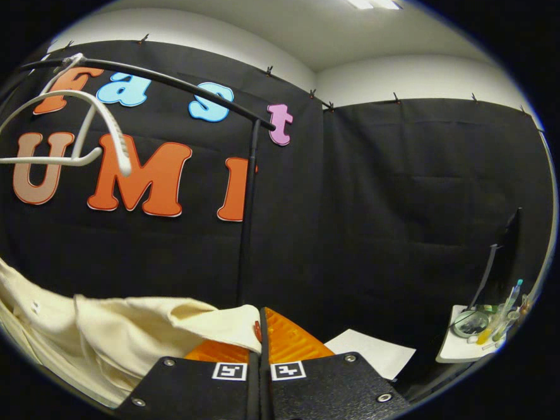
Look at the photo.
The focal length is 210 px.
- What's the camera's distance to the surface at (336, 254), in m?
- 1.146 m.
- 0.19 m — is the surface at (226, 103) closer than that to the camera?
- No.
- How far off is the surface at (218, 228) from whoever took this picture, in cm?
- 81.9 cm.
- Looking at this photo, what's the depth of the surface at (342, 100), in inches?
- 76.6 in.
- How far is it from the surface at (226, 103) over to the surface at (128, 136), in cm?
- 51.0 cm.
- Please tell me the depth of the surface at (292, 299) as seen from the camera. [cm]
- 108.9 cm.
